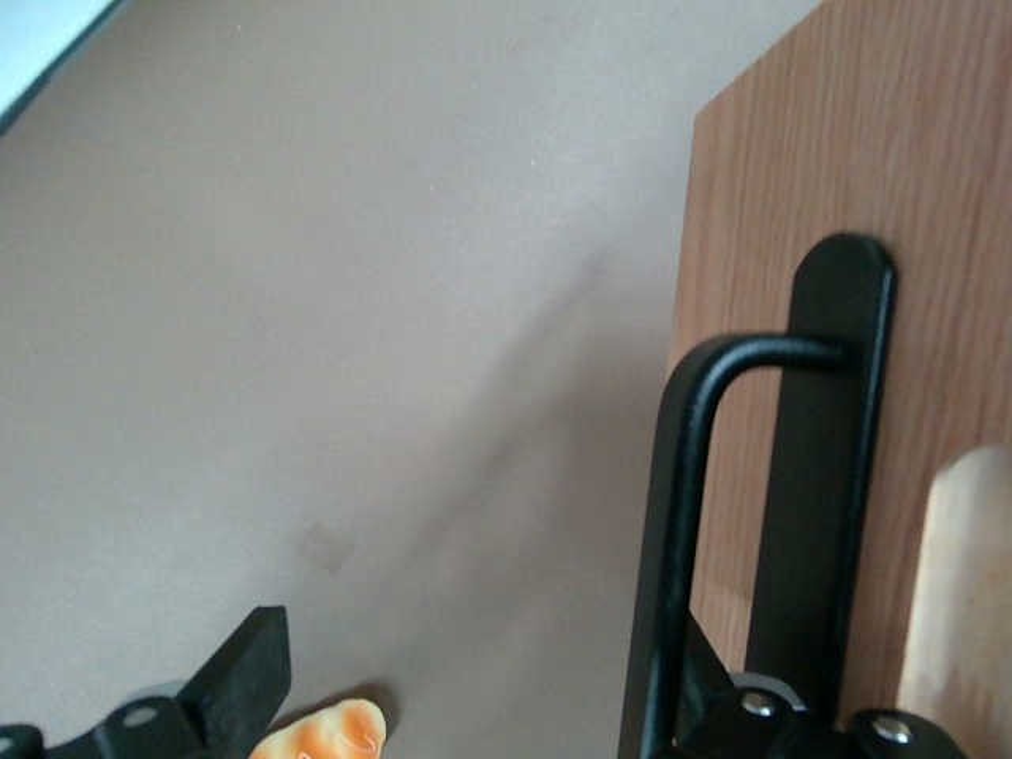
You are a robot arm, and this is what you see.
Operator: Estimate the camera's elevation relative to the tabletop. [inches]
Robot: 14.4 inches.
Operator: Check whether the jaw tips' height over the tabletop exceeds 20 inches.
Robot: No.
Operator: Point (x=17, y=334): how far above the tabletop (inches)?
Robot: 0.0 inches.
